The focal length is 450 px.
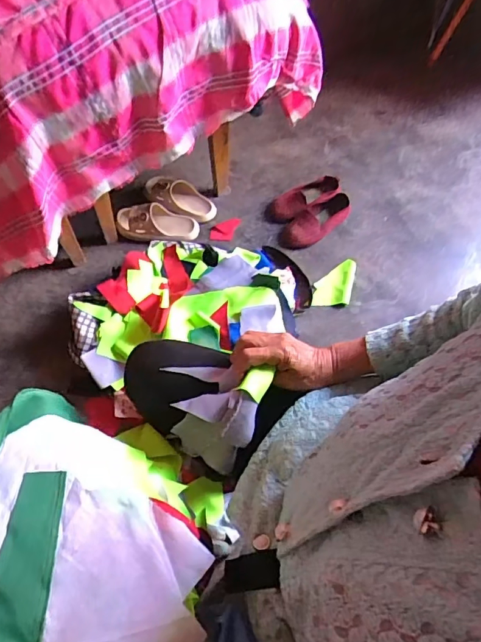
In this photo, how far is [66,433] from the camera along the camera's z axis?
1.764ft

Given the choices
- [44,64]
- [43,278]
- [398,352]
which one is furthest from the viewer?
[43,278]

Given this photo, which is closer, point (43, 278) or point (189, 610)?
point (189, 610)

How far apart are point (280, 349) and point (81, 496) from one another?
0.264 meters

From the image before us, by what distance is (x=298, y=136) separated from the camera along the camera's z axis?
1423mm

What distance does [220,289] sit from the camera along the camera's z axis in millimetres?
1057

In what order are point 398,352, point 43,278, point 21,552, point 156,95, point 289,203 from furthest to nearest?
point 289,203 > point 43,278 > point 156,95 > point 398,352 > point 21,552

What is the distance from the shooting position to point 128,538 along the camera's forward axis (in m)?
0.457

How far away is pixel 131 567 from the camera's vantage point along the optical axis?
44.4 centimetres

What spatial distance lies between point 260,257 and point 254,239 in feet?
0.495

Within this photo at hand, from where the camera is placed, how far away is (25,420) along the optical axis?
21.34 inches

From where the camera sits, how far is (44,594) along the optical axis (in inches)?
16.41

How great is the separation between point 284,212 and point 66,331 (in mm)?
647

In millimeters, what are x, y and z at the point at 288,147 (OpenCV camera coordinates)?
(149, -534, 1394)

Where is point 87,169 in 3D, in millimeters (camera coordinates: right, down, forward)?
(-293, -291, 869)

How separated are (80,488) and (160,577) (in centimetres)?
12.1

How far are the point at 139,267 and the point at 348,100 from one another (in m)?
0.942

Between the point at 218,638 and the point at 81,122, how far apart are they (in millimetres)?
788

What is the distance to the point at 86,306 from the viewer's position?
991 millimetres

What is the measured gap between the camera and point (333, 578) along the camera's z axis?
29.0 cm

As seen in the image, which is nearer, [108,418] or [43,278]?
[108,418]

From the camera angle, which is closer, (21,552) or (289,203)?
(21,552)

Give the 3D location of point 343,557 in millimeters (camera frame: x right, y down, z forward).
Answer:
(66, 151, 290)
